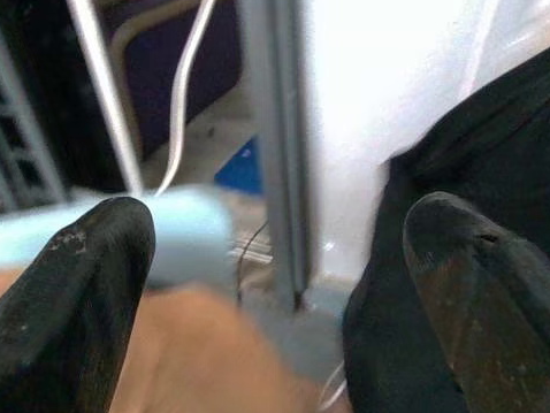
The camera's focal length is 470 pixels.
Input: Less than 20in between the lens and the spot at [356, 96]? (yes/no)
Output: No
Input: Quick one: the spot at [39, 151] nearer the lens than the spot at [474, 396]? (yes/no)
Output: No
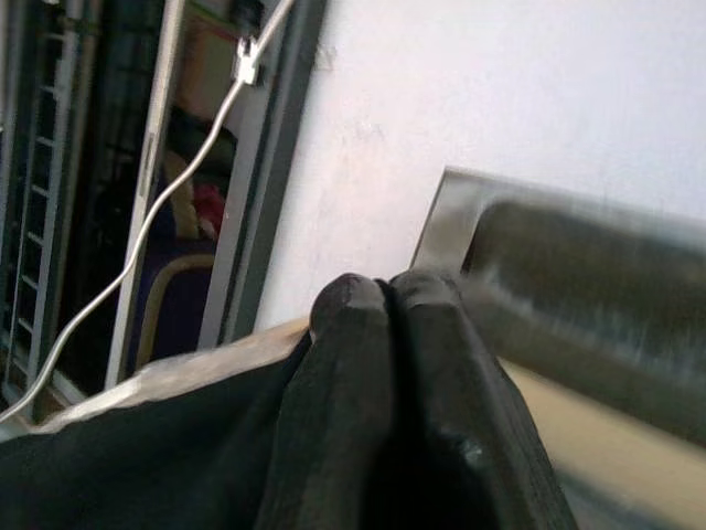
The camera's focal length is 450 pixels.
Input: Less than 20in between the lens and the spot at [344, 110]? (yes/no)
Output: No
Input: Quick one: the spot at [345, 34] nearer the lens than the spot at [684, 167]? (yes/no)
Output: No
